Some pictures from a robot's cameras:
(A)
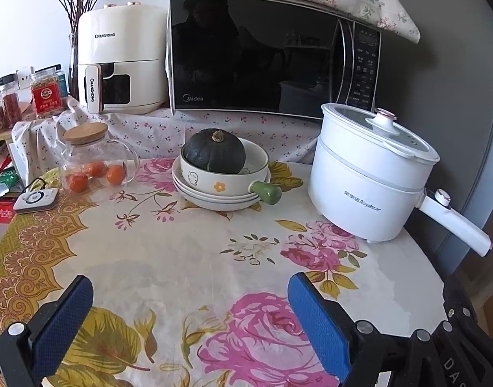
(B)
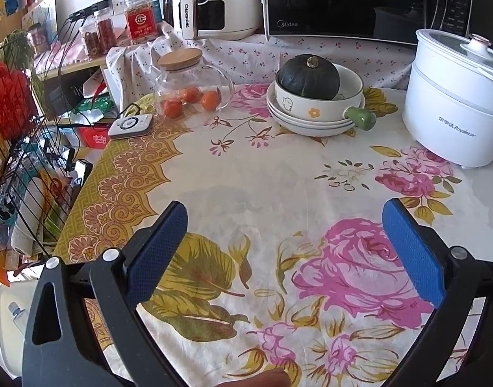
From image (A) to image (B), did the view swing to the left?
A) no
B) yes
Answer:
B) yes
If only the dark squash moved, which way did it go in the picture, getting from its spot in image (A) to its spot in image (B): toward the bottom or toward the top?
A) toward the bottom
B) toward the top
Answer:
B) toward the top
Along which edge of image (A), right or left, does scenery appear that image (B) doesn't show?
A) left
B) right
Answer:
B) right
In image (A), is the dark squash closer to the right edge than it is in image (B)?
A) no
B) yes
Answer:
A) no
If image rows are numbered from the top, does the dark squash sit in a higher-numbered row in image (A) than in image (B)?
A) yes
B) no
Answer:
A) yes
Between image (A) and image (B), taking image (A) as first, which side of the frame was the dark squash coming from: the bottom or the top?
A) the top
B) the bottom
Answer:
B) the bottom
